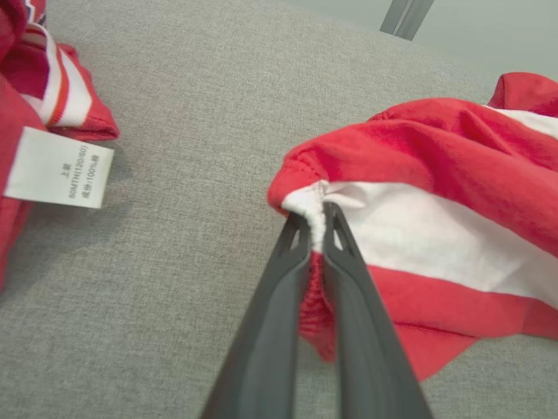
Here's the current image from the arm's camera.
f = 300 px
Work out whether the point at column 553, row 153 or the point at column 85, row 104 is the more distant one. That's the point at column 553, row 153.
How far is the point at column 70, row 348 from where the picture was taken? Depth: 13.2 cm.
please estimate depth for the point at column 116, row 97 Depth: 19.8 cm.
